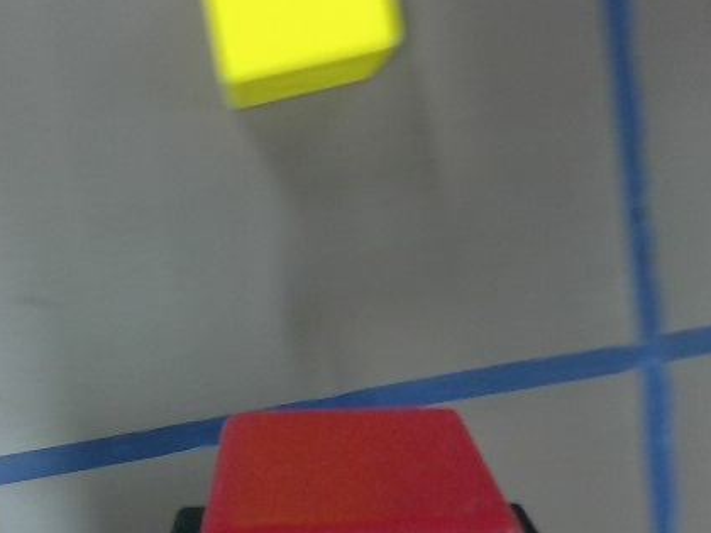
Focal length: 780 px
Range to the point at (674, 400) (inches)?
11.3 inches or so.
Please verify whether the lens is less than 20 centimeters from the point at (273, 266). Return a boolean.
False
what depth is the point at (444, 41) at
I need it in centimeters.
The camera is 27.1 centimeters from the point at (444, 41).
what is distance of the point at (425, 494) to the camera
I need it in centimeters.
13.3 centimeters or so.
